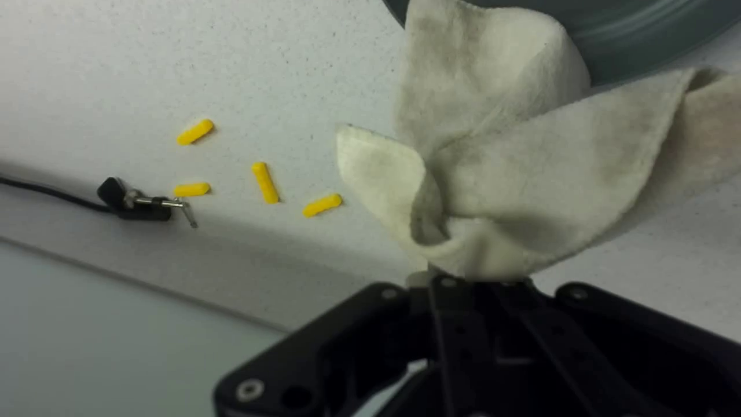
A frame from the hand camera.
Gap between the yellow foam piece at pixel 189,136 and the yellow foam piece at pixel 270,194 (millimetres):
59
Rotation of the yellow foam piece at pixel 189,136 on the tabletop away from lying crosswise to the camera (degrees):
31
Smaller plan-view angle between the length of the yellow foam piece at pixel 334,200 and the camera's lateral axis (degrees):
35
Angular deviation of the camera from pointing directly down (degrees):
44
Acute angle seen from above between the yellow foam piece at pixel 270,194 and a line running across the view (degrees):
75
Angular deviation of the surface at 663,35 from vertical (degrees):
82
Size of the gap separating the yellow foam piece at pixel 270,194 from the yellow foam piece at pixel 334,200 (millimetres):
33
